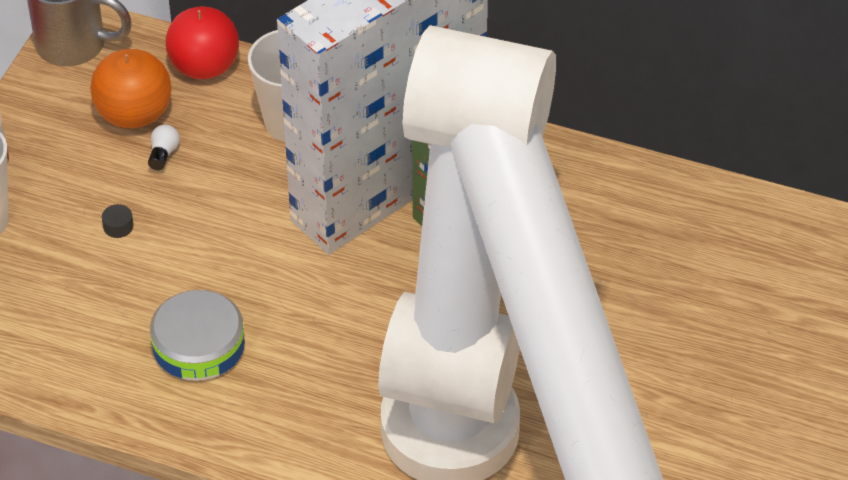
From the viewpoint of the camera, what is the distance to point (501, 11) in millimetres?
2723

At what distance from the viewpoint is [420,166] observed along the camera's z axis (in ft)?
7.513

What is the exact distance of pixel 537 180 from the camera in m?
1.926

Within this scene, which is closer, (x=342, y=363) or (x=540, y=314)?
(x=540, y=314)

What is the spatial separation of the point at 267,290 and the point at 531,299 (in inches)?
18.16

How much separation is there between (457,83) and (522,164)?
0.268 ft

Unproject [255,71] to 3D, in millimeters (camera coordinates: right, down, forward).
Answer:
(-162, -162, 2361)

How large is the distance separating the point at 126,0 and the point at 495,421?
5.790 feet

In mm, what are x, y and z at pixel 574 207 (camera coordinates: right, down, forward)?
(145, -31, 2370)

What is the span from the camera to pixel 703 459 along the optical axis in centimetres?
217.8

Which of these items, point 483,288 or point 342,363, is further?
point 342,363

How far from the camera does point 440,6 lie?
220.8 centimetres

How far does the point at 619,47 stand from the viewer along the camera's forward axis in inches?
106.26

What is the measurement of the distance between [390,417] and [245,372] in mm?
158

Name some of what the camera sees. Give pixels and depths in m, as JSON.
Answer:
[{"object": "bulb", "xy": [162, 145], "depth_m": 2.393}, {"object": "mug", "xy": [73, 29], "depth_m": 2.457}]

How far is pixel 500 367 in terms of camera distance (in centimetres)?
205.9

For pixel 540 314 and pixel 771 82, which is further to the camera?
pixel 771 82

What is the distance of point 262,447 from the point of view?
86.13 inches
